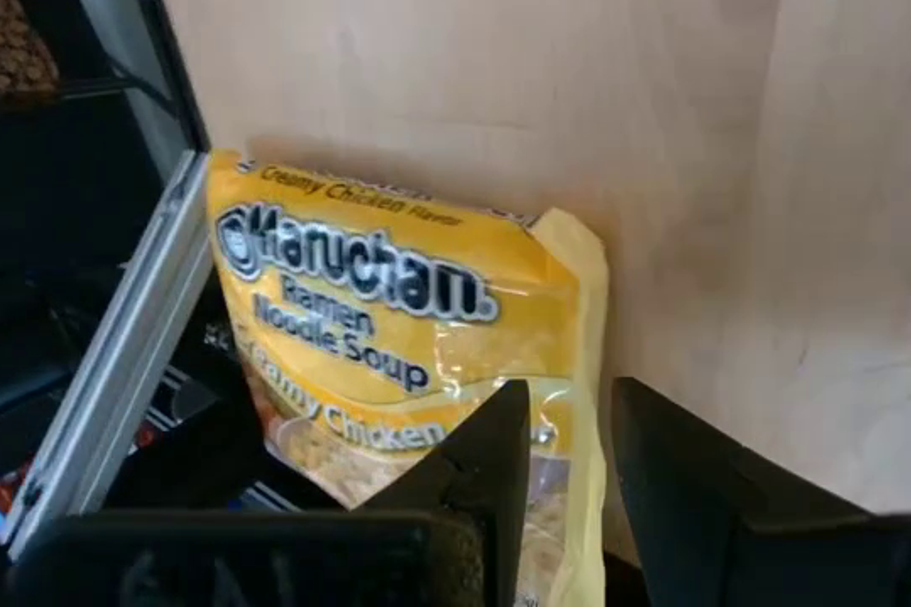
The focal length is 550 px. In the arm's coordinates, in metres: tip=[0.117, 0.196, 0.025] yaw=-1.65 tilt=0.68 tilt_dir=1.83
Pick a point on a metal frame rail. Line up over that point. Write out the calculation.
Metal frame rail: pixel (124, 337)
Spot straight below the gripper: (598, 367)
Gap right in the picture ≈ -0.167 m
Gap up in the picture ≈ -0.040 m (measured parallel to the ground, though from here the point appears above the landing spot)
Picture right, in the arm's axes = (cos(yaw), sin(yaw)) = (cos(-1.65), sin(-1.65)) = (-0.079, -0.997)
Picture up, in the arm's axes = (-sin(yaw), cos(yaw)) = (0.997, -0.079)
Move = gap right · picture right + gap up · picture up = -0.167 · (-0.079, -0.997) + (-0.040) · (0.997, -0.079) = (-0.027, 0.170) m
New position = tip + move = (0.117, 0.196) + (-0.027, 0.170) = (0.090, 0.366) m
Distance to move = √((-0.027)² + 0.170²) = 0.172 m
Lined up to begin with (within 0.02 m)? 0.172 ≥ 0.02, so no
